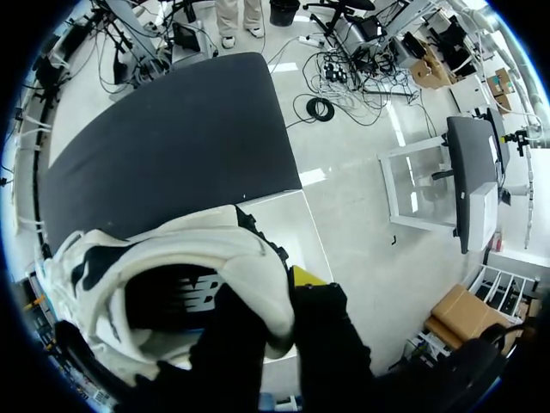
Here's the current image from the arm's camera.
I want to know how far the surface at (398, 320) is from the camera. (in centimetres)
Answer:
Roughly 141.6 centimetres from the viewpoint.
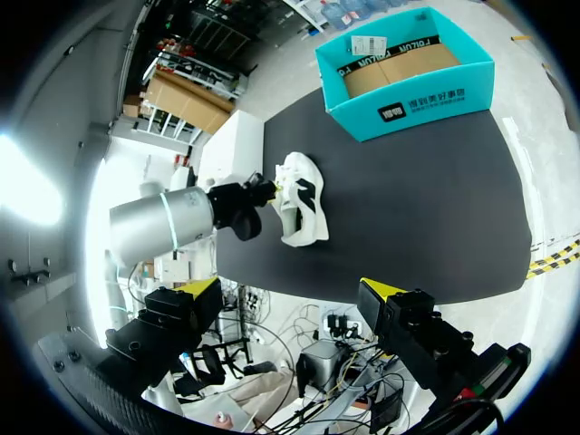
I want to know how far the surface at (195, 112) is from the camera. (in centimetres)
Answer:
Roughly 306.6 centimetres from the viewpoint.
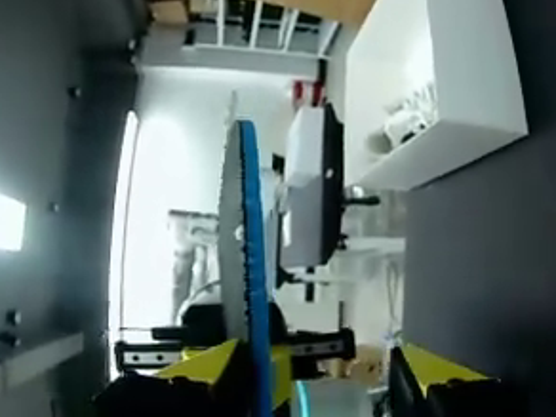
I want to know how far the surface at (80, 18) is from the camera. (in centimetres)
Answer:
Roughly 412.3 centimetres from the viewpoint.
